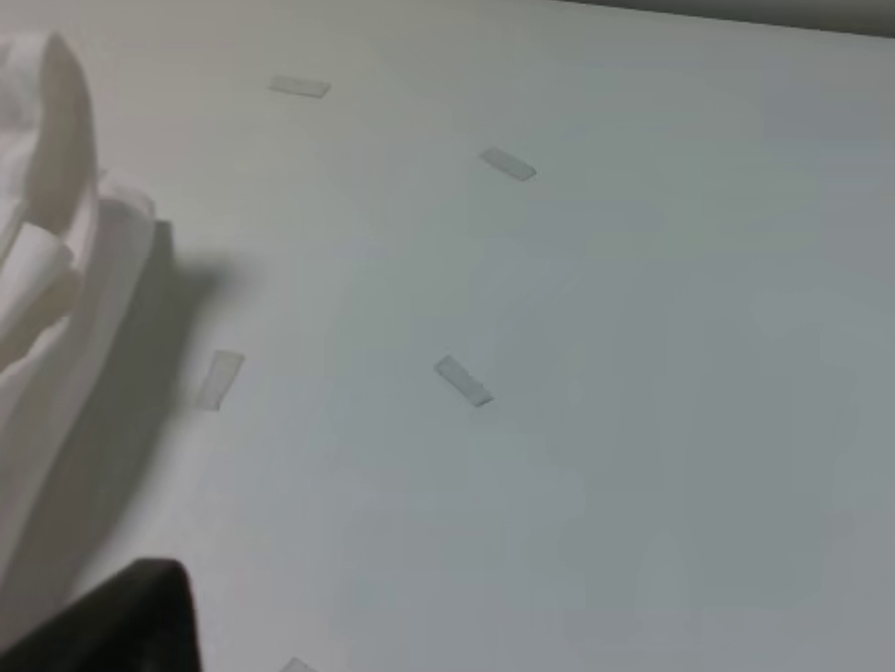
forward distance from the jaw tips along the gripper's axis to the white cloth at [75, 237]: 28.4 cm
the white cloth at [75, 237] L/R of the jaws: Left
